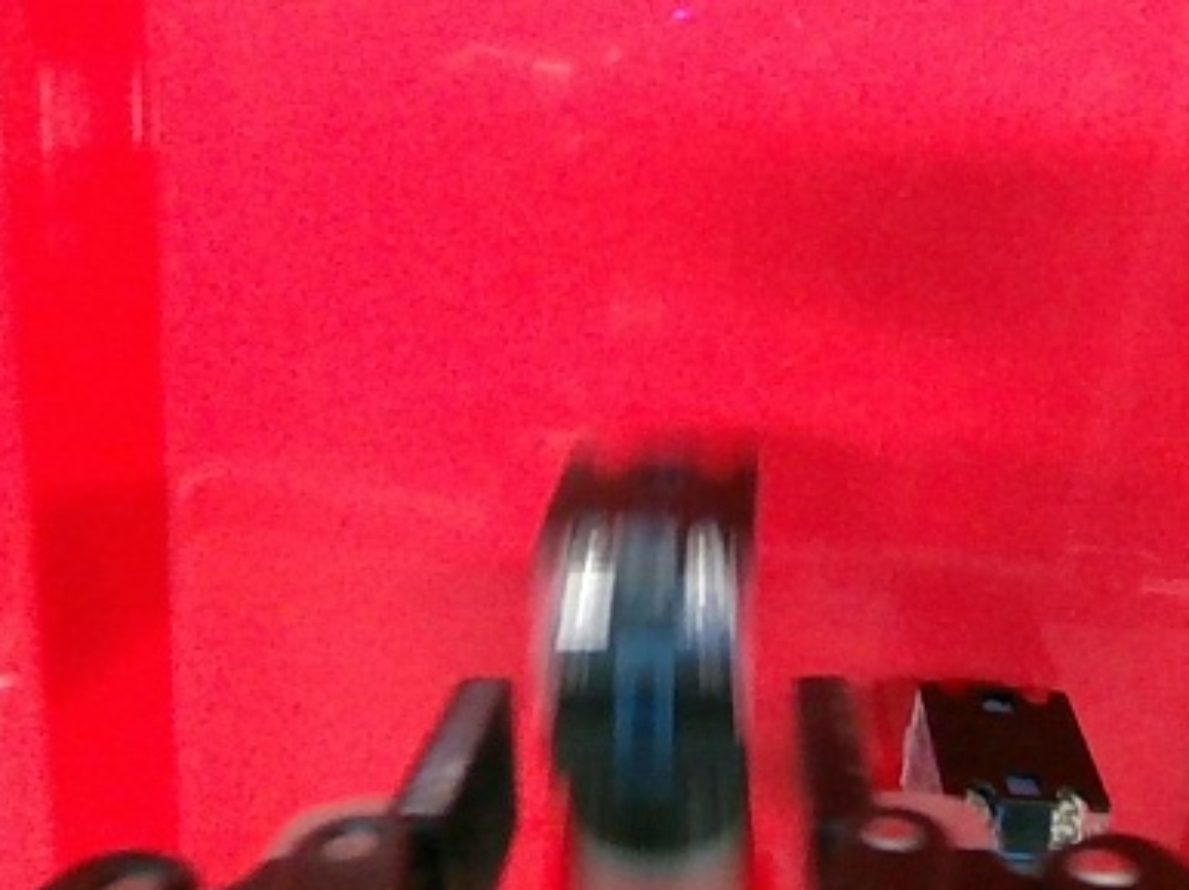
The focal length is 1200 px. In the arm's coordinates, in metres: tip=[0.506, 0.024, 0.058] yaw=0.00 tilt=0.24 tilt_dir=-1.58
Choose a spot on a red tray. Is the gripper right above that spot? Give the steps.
Red tray: at (1045, 69)
Spot straight below the gripper: (655, 797)
Error right in the picture ~ 0.063 m
Error up in the picture ~ 0.092 m
Picture right, in the arm's axes = (cos(yaw), sin(yaw)) = (cos(0.00), sin(0.00)) = (1.000, 0.000)
Picture up, in the arm's axes = (-sin(yaw), cos(yaw)) = (0.000, 1.000)
Move = error right * picture right + error up * picture up = 0.063 * (1.000, 0.000) + 0.092 * (0.000, 1.000) = (0.063, 0.092) m
New position = tip + move = (0.506, 0.024) + (0.063, 0.092) = (0.569, 0.116) m
Length of the move = sqrt(0.063**2 + 0.092**2) = 0.112 m
Lined up (within 0.02 m)? 0.112 >= 0.02, so no
